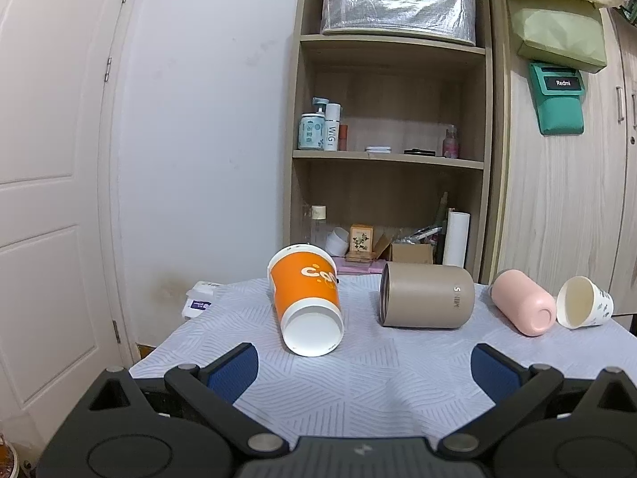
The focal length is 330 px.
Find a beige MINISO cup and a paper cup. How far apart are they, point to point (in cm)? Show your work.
Beige MINISO cup: at (417, 296), depth ≈ 36.1 cm
Paper cup: at (301, 272), depth ≈ 35.7 cm
Offset in the image plane ≈ 13.0 cm
Depth offset = 36.1 − 35.7 = 0.4 cm
Distance = √(offset in the image plane² + depth offset²) = √(13.0² + 0.4²) = 13.0 cm
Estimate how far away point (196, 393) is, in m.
0.08
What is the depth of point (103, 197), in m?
1.02
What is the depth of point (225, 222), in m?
1.15
